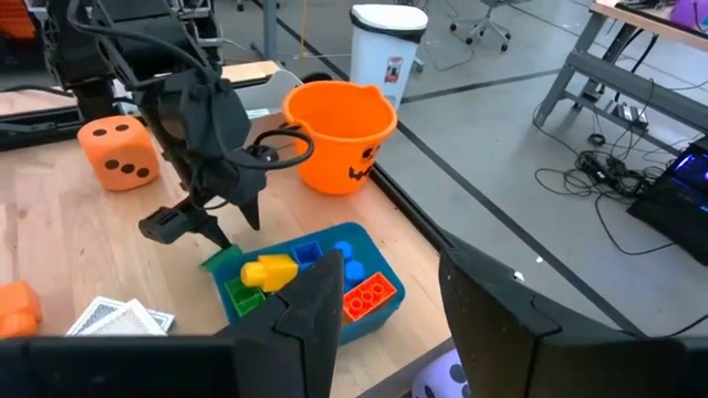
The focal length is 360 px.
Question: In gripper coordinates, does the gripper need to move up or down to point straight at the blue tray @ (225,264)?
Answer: down

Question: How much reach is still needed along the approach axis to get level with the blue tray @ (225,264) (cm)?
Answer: 24.5

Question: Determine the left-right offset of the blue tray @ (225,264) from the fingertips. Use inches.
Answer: left by 6.1

